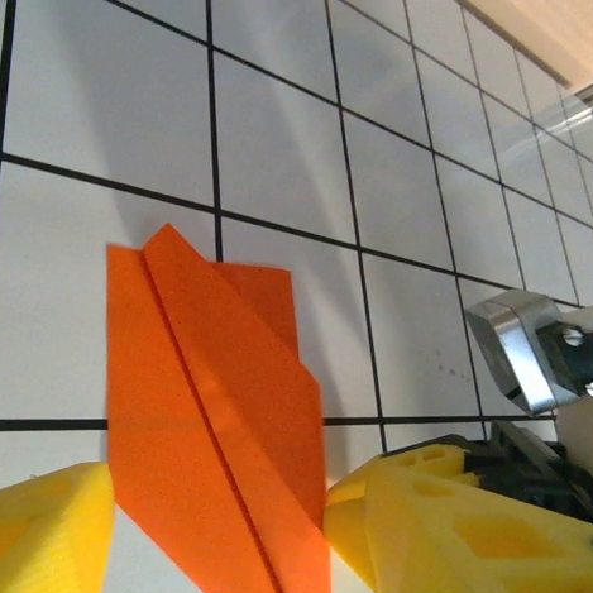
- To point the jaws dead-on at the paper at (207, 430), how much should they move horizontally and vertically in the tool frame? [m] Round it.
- left by 0.01 m and down by 0.07 m
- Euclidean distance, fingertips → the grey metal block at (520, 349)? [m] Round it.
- 0.13 m
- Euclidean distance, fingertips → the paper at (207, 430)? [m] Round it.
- 0.12 m
